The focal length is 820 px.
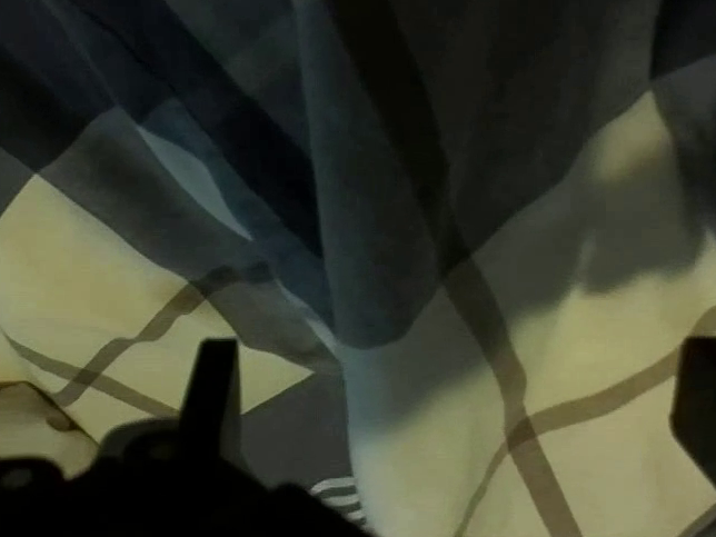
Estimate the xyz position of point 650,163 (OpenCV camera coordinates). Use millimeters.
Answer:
(70, -25, 201)

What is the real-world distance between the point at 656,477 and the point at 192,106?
0.583ft

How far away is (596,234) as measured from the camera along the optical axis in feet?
0.669

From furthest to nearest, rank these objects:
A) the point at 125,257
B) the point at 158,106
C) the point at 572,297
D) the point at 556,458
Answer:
the point at 125,257
the point at 556,458
the point at 572,297
the point at 158,106

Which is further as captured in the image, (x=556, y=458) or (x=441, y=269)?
(x=556, y=458)

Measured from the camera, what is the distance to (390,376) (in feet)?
0.607

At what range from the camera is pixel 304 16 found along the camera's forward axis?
13.4 cm

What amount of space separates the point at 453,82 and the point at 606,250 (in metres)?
0.080

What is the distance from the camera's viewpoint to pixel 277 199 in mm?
201

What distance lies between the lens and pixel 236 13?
0.542ft

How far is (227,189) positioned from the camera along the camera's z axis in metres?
0.204

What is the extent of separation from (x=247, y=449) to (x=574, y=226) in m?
0.239

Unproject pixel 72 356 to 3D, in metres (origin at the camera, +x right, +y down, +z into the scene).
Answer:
(-0.121, 0.037, 0.338)

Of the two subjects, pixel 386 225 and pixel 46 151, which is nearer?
pixel 386 225

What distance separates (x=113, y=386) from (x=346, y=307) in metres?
0.214

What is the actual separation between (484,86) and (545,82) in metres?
0.016

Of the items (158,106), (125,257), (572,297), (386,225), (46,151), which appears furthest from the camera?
(125,257)

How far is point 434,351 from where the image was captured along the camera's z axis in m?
0.187

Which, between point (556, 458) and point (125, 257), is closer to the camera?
point (556, 458)

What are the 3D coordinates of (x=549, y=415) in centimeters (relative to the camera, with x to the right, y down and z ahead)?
(5.3, 4.1, 23.1)

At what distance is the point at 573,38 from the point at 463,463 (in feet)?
0.357

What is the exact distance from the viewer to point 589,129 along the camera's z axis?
18.3cm

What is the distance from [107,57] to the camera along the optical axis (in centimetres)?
18.1
